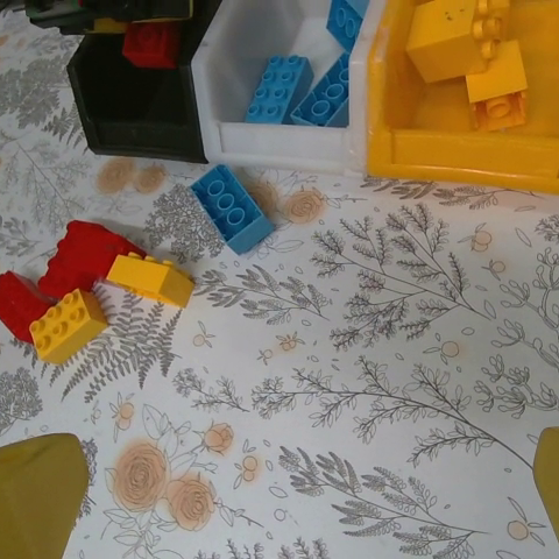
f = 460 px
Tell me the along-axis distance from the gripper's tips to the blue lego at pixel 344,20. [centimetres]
It's 32.5 cm.
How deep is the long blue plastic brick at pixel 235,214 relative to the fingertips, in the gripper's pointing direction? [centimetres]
Around 23.2 cm forward.
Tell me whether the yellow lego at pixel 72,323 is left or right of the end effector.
From what I can see, left.
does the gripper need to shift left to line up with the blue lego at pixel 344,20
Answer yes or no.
no
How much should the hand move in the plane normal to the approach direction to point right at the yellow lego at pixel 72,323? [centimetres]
You'd move 16.5 cm left and 9.3 cm down.
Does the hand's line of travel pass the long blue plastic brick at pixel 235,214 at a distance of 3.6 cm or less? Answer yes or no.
no
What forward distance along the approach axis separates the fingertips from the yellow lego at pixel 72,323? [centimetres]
21.1 cm.
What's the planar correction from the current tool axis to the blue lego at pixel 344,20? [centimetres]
Shift 3.1 cm right and 10.5 cm up.
